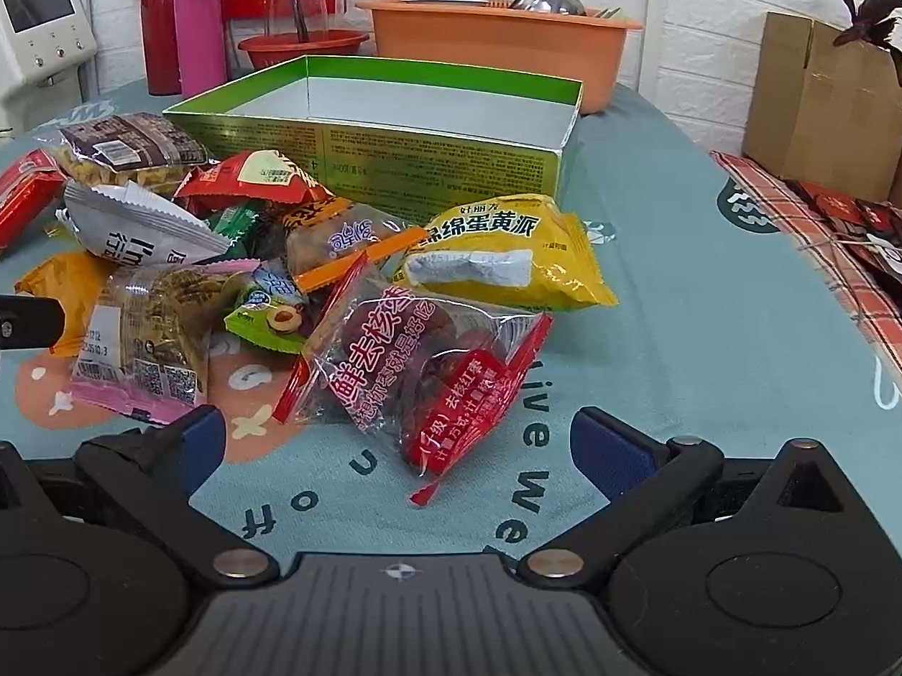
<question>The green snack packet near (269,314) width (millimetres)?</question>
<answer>29 millimetres</answer>
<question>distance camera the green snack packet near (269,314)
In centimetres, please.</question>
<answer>22.0 centimetres</answer>
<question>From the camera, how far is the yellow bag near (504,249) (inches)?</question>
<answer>8.8 inches</answer>
